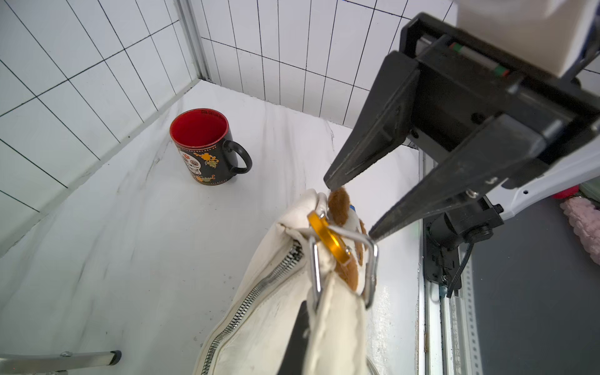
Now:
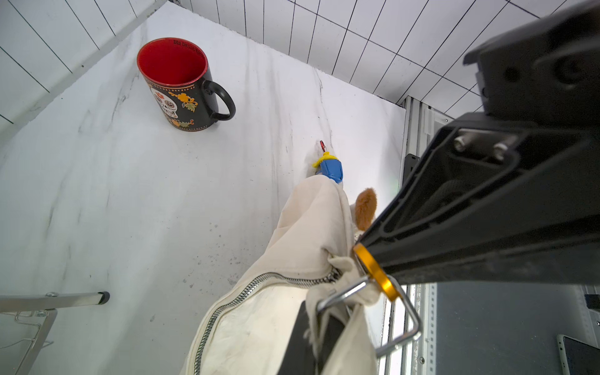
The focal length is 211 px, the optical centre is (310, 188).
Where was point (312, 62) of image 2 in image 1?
[324, 116]
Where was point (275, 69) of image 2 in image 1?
[289, 125]
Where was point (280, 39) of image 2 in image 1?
[294, 99]
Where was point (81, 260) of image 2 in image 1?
[101, 316]
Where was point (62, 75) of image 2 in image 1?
[111, 145]
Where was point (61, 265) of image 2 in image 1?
[82, 321]
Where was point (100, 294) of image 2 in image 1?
[112, 354]
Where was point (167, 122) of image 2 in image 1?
[192, 178]
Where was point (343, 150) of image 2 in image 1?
[358, 194]
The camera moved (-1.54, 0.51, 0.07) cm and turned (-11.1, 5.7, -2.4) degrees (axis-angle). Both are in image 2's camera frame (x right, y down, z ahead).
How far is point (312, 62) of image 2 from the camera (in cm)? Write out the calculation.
Match in image 1: (324, 116)
Lens distortion: small, but non-square pixels can throw off triangulation
Estimated depth ≈ 61.9 cm
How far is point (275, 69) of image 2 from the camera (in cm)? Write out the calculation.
Match in image 1: (289, 125)
Lens distortion: small, but non-square pixels can throw off triangulation
Estimated depth ≈ 53.7 cm
